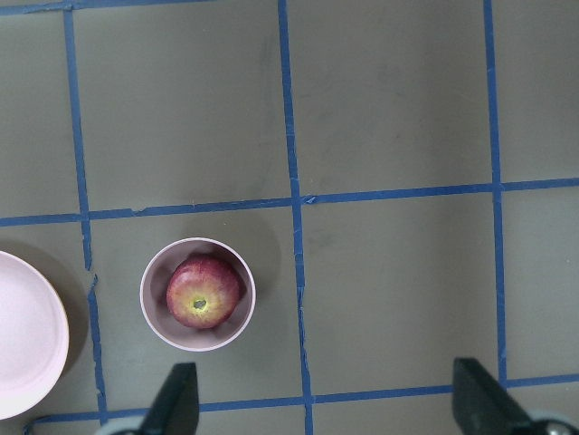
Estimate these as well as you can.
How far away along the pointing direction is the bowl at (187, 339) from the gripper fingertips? 28.2 cm
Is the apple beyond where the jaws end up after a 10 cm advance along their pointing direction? Yes
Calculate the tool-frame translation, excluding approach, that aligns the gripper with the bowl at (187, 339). 12.6 cm left, 10.2 cm down
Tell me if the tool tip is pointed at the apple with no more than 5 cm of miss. No
